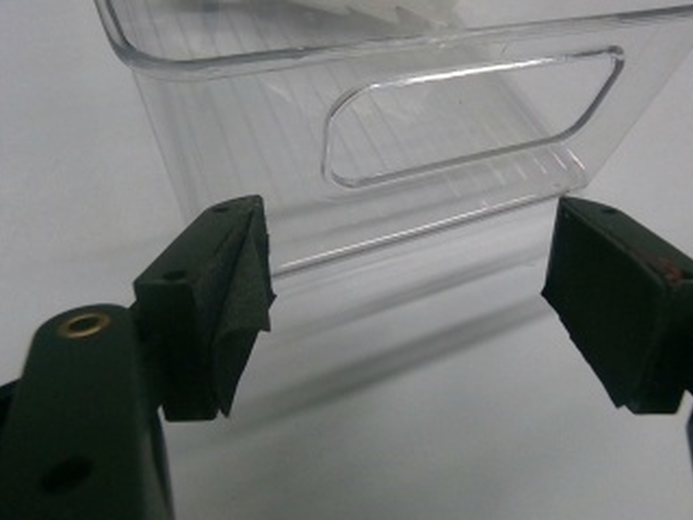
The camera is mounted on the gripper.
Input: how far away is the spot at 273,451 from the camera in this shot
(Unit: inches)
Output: 5.0 in
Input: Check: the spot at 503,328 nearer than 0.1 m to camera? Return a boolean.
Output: false
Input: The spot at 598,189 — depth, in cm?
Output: 18.9 cm
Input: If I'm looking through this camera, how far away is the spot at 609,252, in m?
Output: 0.086 m
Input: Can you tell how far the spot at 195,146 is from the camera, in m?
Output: 0.100 m
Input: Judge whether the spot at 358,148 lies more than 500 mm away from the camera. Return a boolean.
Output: false
